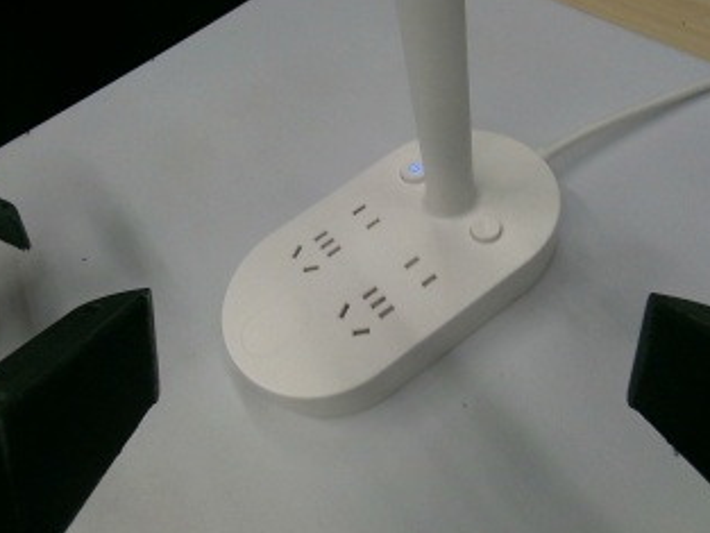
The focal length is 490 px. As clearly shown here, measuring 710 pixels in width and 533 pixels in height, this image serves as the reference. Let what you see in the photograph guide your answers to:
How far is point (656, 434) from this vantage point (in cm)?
19.7

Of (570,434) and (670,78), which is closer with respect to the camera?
(570,434)

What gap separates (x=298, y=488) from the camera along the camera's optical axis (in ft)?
0.712

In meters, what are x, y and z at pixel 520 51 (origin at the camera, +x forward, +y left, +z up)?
(0.339, -0.113, 0.147)

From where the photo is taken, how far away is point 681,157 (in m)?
0.265

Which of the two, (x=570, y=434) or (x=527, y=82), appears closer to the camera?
(x=570, y=434)

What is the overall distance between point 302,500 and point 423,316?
0.096 metres

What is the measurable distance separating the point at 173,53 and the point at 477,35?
0.271m

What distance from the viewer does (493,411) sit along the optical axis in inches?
8.51

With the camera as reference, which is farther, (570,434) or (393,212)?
(393,212)

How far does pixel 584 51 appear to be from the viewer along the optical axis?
1.063ft

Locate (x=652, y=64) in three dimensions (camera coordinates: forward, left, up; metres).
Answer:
(0.303, -0.181, 0.123)

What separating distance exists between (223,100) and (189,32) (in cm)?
18.3

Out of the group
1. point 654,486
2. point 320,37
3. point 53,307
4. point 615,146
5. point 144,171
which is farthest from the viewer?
point 320,37

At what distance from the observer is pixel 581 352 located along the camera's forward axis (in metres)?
0.221

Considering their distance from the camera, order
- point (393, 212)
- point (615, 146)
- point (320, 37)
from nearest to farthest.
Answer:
point (393, 212)
point (615, 146)
point (320, 37)

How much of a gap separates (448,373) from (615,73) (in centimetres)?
22.0

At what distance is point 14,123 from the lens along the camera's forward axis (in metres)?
0.480

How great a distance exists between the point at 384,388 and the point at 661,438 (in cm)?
11.1

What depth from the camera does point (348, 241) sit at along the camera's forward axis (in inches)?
9.66

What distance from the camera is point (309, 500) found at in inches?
8.39

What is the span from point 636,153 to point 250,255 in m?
0.216

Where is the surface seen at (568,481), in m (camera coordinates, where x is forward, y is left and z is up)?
(0.195, -0.084, -0.085)
